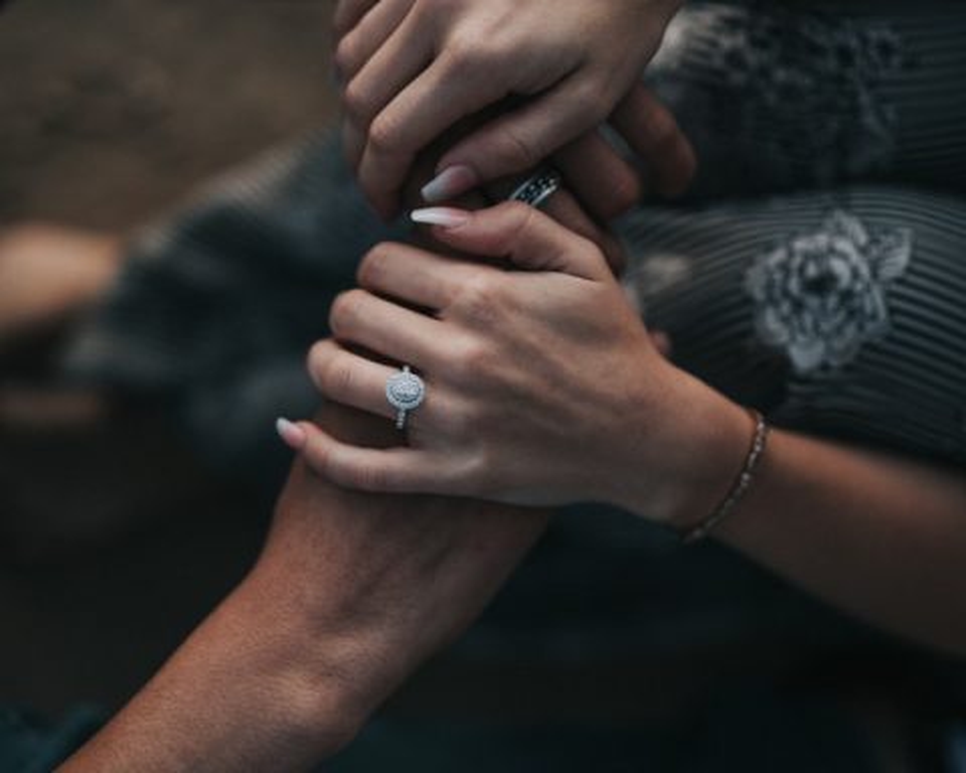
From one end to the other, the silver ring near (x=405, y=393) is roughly 1.9 centimeters.
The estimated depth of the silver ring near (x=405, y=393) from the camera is 53.6 centimeters.
